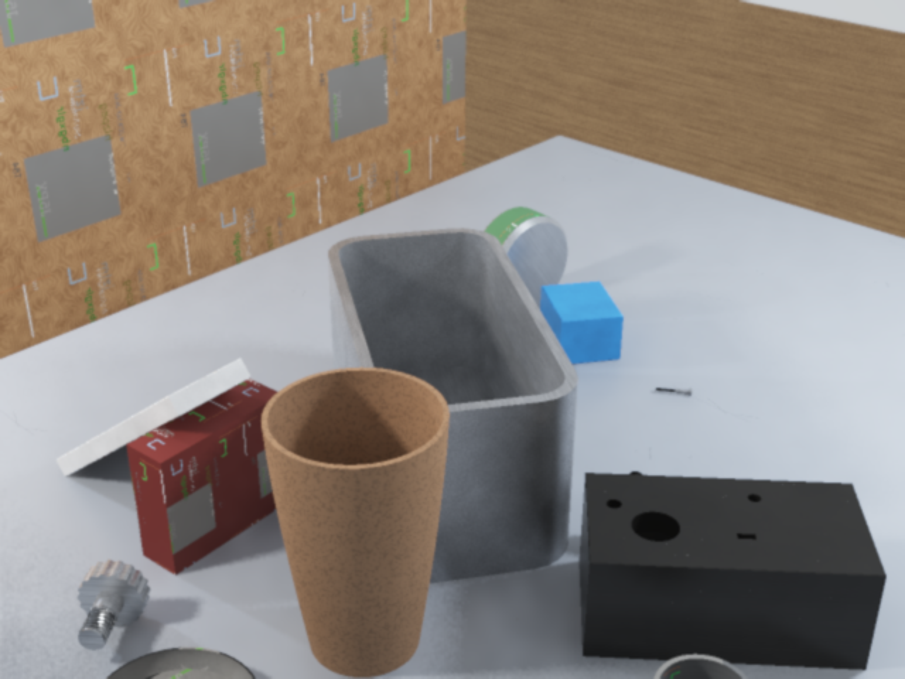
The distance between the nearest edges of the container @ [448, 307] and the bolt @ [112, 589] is 13.5 cm.
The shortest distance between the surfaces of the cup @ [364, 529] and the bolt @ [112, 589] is 9.0 cm.
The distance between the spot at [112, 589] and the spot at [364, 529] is 17.8 cm.
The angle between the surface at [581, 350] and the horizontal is 90 deg.
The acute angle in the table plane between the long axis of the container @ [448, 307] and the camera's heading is 12 deg.
